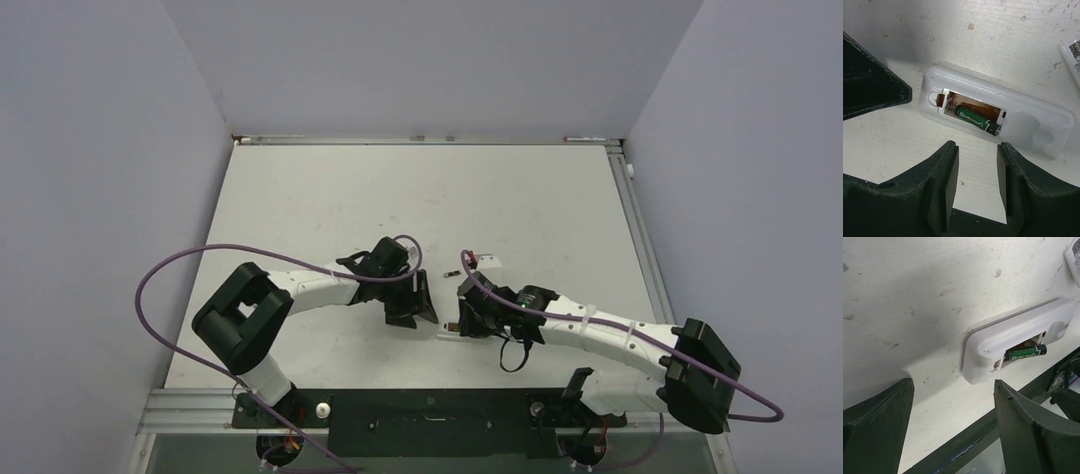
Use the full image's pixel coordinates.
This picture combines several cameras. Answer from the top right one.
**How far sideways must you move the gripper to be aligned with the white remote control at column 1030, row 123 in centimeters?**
right by 4

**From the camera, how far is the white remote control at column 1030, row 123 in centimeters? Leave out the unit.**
17

